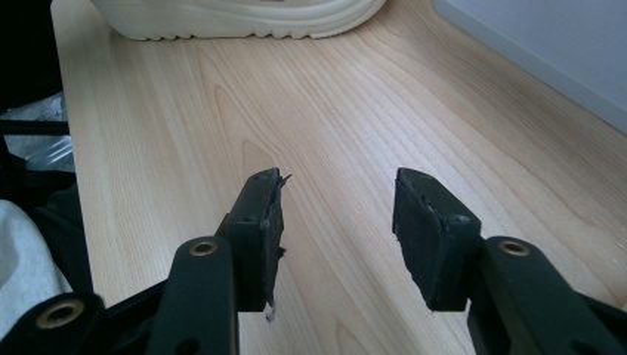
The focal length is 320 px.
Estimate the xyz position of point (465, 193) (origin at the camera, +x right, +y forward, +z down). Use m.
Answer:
(0.081, 0.171, 0.009)

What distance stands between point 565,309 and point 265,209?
0.06m

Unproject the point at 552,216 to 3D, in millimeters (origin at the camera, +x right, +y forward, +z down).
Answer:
(118, 157, 19)

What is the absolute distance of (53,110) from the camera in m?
1.22

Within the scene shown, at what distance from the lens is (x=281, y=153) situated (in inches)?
8.16

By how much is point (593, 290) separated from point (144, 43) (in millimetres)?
355

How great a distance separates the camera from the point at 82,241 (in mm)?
226

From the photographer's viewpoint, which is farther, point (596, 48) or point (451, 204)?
point (596, 48)

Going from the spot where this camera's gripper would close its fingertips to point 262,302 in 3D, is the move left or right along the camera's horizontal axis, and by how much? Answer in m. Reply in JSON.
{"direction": "left", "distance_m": 0.020}

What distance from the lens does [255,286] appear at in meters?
0.07

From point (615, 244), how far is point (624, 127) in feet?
0.20

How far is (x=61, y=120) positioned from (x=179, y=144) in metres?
1.27

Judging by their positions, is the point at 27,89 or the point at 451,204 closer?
the point at 451,204

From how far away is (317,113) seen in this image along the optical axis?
0.700ft

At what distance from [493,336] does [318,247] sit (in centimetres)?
11.8

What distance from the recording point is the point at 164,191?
0.22 meters

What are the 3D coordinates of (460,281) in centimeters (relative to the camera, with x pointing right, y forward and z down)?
(3.5, 7.5, 2.5)

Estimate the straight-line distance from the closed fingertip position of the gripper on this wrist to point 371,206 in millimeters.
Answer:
72

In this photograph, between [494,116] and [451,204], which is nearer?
[451,204]

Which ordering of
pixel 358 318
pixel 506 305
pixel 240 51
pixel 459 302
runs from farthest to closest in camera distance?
pixel 240 51
pixel 358 318
pixel 459 302
pixel 506 305

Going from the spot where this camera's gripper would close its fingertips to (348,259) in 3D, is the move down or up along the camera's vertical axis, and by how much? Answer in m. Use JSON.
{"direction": "down", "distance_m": 0.037}

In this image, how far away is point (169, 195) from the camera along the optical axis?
21.4 centimetres

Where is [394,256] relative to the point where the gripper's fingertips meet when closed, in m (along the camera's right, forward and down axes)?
(0.033, 0.054, 0.035)

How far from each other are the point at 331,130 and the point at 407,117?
1.85 inches

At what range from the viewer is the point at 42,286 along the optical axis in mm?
200

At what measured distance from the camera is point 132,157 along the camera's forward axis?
236 millimetres

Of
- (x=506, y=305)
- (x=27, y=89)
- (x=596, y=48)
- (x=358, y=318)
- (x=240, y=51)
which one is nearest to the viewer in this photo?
(x=506, y=305)
